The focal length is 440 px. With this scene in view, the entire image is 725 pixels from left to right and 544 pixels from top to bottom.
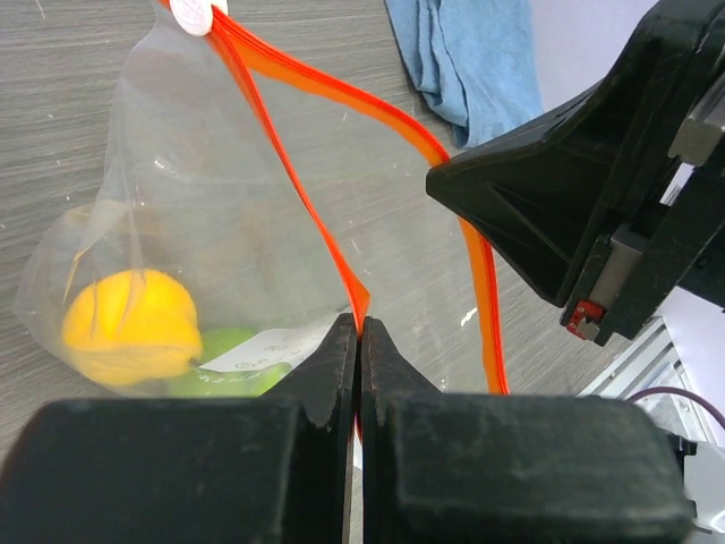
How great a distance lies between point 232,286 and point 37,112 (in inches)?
7.36

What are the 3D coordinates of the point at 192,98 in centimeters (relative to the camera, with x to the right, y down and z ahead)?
(-14.7, -15.1, 37.9)

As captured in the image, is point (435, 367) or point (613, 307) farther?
point (435, 367)

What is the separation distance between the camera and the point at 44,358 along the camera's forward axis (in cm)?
29.3

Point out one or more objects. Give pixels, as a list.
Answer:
- white slider [195, 14]

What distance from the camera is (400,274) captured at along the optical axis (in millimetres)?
448

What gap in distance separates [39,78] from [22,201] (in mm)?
96

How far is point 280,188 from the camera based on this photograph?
1.322ft

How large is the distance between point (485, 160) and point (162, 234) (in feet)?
0.89

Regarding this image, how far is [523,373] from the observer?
506 mm

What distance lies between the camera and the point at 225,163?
15.12 inches

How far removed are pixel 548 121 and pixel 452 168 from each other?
44 millimetres

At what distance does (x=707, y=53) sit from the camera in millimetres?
85

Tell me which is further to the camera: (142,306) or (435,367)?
(435,367)

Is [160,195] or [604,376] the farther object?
[604,376]

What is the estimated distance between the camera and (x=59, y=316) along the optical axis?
11.68 inches

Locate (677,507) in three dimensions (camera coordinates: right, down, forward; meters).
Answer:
(0.021, 0.016, 0.030)

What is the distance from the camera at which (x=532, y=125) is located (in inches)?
6.14
